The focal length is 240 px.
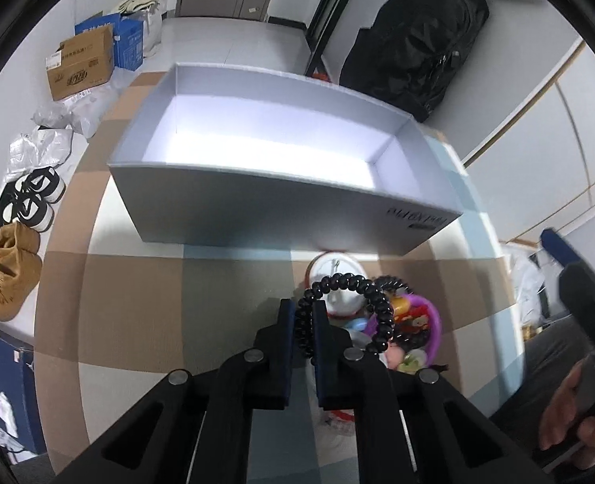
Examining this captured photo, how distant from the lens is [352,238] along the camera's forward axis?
5.48 inches

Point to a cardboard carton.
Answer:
(80,68)

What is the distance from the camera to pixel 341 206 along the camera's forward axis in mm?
108

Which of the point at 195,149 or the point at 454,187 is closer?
the point at 195,149

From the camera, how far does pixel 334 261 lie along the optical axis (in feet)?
0.49

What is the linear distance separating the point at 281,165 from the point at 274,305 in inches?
3.97

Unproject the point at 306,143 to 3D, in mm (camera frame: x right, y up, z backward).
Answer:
(7, 79, -186)

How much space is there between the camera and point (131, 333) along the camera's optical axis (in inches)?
3.79

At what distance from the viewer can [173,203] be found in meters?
0.09

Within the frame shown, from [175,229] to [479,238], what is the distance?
29.2 cm

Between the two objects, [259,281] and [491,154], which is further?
[491,154]

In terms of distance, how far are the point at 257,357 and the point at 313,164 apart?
150 millimetres

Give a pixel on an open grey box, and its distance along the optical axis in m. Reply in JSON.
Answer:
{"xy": [286, 201], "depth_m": 0.101}

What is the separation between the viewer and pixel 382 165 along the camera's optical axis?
200 mm

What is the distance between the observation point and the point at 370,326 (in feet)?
0.37

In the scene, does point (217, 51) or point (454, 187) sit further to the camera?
point (217, 51)

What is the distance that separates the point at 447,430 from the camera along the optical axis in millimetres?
39

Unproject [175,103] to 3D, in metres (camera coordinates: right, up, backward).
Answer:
(-0.084, 0.096, -0.134)

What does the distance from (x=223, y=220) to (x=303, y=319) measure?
2.38 inches

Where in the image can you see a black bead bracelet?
(343, 288)
